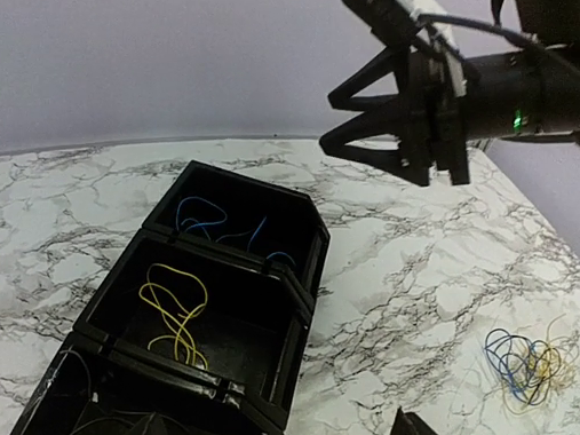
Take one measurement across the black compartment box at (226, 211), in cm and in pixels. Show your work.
Physical size ≈ 18.2 cm
Edges: (172, 185), (323, 259)
Size in the image = √((323 − 172)² + (259 − 185)²) = 168 px
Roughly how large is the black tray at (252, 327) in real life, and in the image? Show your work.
Physical size ≈ 18.1 cm
Edges: (111, 272), (301, 361)
Size in the image = √((301 − 111)² + (361 − 272)²) = 210 px
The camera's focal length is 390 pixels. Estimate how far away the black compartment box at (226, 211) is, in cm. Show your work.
Distance = focal length × physical size / size in the image = 390 × 18.2 / 168 = 42.2 cm
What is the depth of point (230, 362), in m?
0.35
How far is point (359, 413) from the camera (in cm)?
33.5
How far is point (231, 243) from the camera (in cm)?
45.7
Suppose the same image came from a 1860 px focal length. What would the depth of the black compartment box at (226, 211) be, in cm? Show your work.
Distance = focal length × physical size / size in the image = 1860 × 18.2 / 168 = 201.5 cm
